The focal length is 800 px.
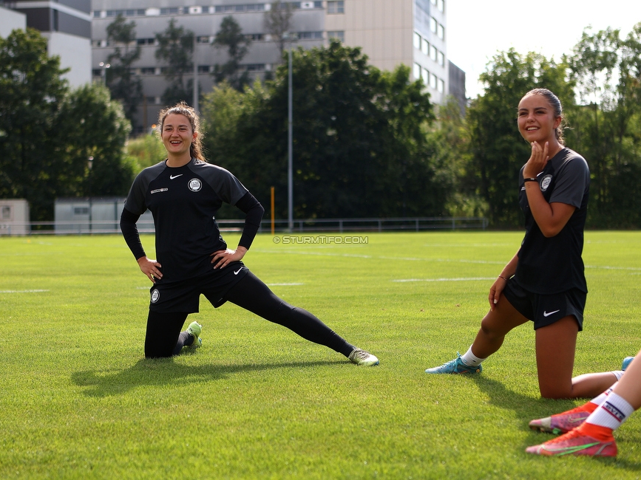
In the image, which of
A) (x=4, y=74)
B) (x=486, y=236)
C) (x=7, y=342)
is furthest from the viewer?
(x=4, y=74)

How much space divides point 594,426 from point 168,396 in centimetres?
222

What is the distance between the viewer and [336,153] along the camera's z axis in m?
47.7

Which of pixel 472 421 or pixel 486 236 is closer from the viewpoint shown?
pixel 472 421

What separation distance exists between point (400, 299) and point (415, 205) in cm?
4164

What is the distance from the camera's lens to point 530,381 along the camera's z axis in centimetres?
467

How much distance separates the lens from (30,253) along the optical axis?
21855 millimetres

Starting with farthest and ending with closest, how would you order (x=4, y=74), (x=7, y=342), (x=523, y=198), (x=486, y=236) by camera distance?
(x=4, y=74) → (x=486, y=236) → (x=7, y=342) → (x=523, y=198)

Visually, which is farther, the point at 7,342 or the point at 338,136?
the point at 338,136

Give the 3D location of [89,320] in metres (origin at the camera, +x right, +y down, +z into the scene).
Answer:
(-2.19, 0.76, 7.62)

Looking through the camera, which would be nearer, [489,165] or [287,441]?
[287,441]

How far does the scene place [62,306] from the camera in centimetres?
876

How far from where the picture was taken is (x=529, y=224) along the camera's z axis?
4.31 metres

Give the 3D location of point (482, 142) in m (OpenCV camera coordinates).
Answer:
(10.56, -6.34, 52.20)

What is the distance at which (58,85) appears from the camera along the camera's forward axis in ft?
163

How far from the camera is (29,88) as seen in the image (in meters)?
48.6

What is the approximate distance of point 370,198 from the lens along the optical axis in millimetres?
49340

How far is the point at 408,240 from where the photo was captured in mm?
30839

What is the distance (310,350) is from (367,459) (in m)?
2.73

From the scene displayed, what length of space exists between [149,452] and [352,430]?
0.88m

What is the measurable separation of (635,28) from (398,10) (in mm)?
29212

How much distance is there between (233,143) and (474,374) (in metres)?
46.3

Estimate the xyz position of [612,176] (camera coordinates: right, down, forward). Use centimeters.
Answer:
(1854, -401, 5082)
